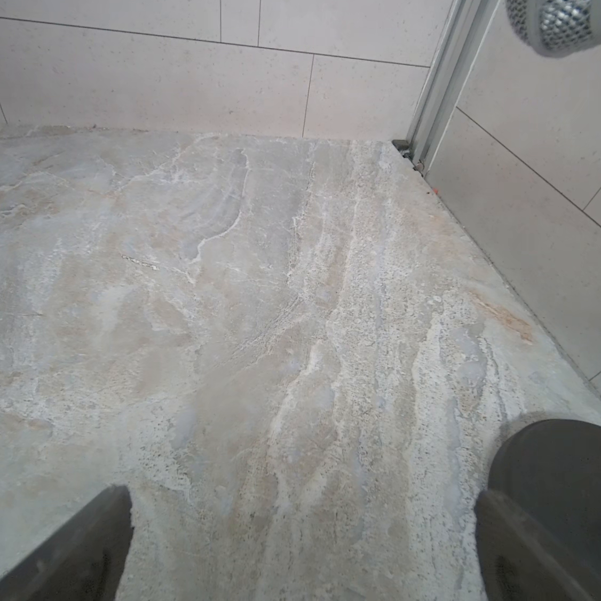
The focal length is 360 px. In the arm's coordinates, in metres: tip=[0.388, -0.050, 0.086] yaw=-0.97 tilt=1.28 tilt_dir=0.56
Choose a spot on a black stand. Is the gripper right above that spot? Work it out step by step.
Black stand: pixel (591, 524)
Spot straight below the gripper: (280, 574)
Error right in the picture ≈ 0.131 m
Error up in the picture ≈ 0.016 m
Picture right, in the arm's axes = (cos(yaw), sin(yaw)) = (cos(-0.97), sin(-0.97)) = (0.565, -0.825)
Picture up, in the arm's axes = (-sin(yaw), cos(yaw)) = (0.825, 0.565)
Move = error right * picture right + error up * picture up = 0.131 * (0.565, -0.825) + 0.016 * (0.825, 0.565) = (0.087, -0.099) m
New position = tip + move = (0.388, -0.050) + (0.087, -0.099) = (0.475, -0.149) m
Distance to move = sqrt(0.087^2 + (-0.099)^2) = 0.132 m
Lined up (within 0.02 m)? 0.132 >= 0.02, so no
